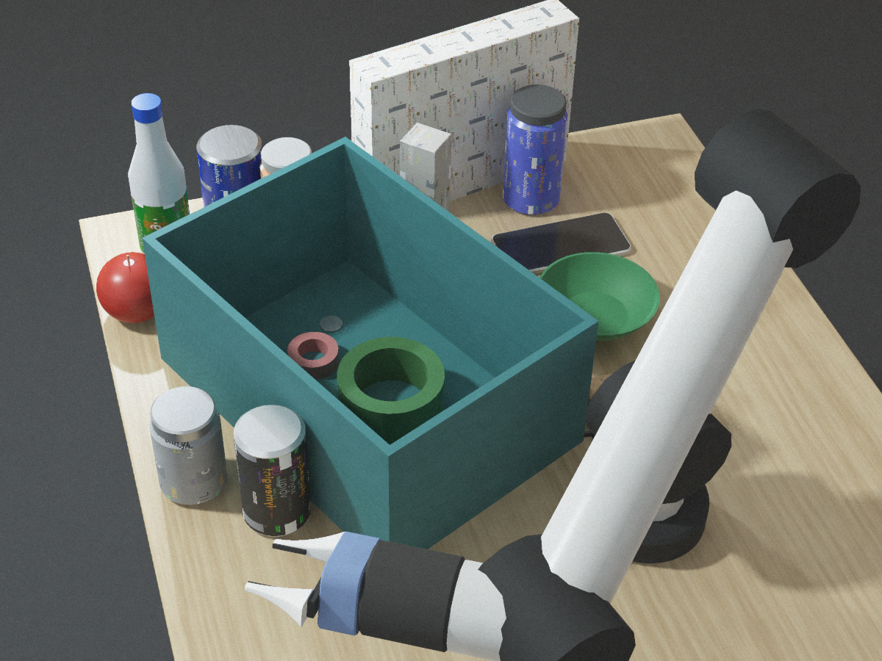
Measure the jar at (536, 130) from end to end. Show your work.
Actual span ≈ 15.6 cm
Opposite edges: (531, 214), (539, 85)
Span in pixels = √((539 − 531)² + (214 − 85)²) = 129 px
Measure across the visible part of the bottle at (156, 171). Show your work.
Actual span ≈ 5.9 cm
Opposite edges: (128, 176), (183, 167)
Span in pixels = √((183 − 128)² + (176 − 167)²) = 56 px
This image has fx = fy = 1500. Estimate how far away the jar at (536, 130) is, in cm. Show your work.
Depth = focal length × actual span ÷ span in pixels = 1500 × 15.6 ÷ 129 = 181.4 cm
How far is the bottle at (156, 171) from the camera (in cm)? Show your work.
Depth = focal length × actual span ÷ span in pixels = 1500 × 5.9 ÷ 56 = 158.0 cm
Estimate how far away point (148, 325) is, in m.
1.647
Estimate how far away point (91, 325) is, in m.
2.516
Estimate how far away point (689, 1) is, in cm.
328.2
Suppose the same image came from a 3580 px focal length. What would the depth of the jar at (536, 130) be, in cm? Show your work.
Depth = focal length × actual span ÷ span in pixels = 3580 × 15.6 ÷ 129 = 432.9 cm
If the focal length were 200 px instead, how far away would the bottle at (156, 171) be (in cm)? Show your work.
Depth = focal length × actual span ÷ span in pixels = 200 × 5.9 ÷ 56 = 21.1 cm
